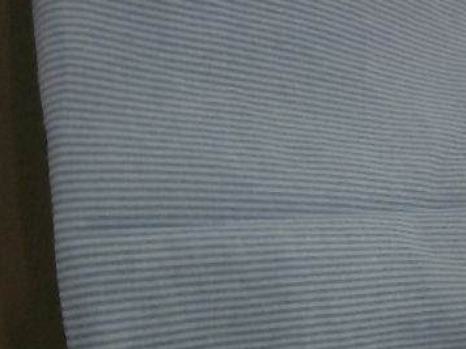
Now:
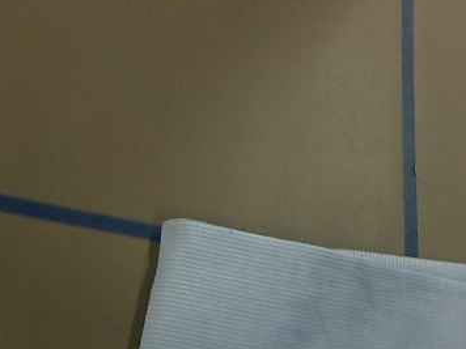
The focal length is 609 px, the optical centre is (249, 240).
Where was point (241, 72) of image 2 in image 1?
out of view
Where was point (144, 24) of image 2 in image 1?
out of view
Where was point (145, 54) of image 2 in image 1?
out of view
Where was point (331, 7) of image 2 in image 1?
out of view
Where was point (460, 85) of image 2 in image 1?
out of view
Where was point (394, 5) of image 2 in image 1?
out of view
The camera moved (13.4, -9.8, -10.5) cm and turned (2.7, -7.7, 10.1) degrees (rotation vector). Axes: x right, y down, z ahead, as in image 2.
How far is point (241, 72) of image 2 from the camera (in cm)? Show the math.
Match in image 1: out of view, so can't triangulate
Depth ≈ 41.4 cm
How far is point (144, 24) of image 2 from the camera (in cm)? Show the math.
Match in image 1: out of view, so can't triangulate
Depth ≈ 40.7 cm
